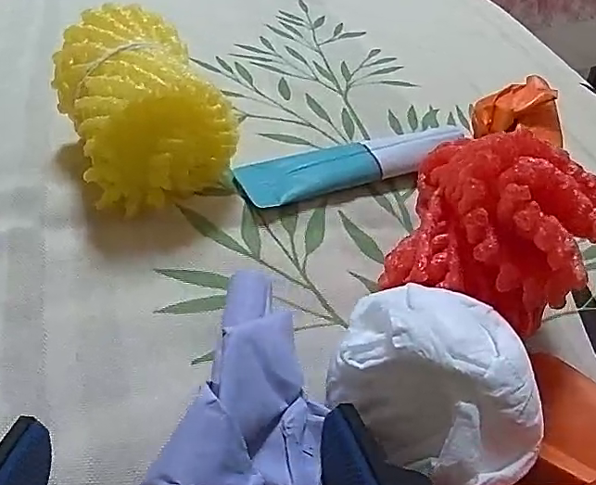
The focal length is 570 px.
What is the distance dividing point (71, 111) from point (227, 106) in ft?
0.187

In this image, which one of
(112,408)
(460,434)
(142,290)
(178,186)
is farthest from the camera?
(178,186)

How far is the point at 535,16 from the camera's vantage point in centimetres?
100.7

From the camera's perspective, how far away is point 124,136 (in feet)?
0.516

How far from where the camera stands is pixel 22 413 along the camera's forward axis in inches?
4.87

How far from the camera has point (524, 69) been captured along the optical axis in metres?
0.318

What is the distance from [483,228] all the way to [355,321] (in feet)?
0.110

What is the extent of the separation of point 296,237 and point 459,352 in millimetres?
87

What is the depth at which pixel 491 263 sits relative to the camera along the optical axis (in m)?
0.117

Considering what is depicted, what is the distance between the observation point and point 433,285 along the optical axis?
125 mm

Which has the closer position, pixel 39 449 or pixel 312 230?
pixel 39 449

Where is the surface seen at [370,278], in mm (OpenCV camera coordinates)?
(22, 11, 174)

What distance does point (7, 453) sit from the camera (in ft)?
0.292

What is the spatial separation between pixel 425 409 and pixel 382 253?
0.082m

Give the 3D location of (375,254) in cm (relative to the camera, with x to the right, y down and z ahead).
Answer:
(2.5, 0.4, 18.1)

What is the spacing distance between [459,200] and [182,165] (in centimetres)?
8.6

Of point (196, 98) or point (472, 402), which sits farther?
point (196, 98)

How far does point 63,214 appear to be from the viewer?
0.175 m

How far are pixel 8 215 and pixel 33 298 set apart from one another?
0.128 ft

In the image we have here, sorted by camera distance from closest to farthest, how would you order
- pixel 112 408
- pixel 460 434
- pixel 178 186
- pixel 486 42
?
pixel 460 434
pixel 112 408
pixel 178 186
pixel 486 42

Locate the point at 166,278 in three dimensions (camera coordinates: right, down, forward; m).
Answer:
(-0.038, 0.010, 0.162)

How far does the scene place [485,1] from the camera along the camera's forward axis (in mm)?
409

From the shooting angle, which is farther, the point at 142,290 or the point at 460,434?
the point at 142,290
